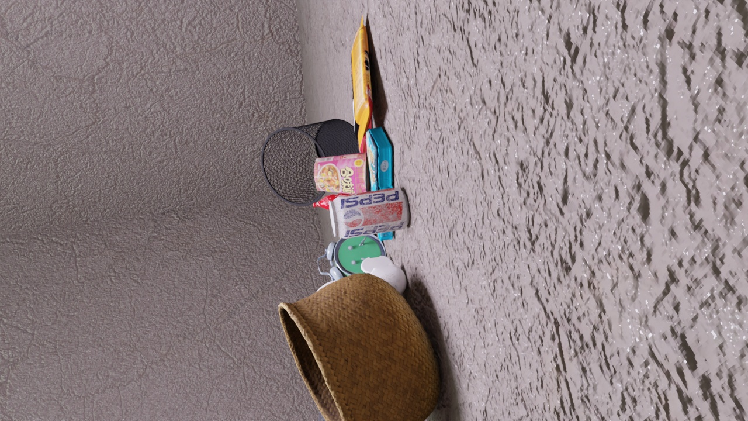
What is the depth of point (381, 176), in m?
1.080
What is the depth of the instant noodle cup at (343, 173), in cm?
113.6
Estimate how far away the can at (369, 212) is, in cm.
97.8
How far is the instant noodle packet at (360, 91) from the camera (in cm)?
110.1
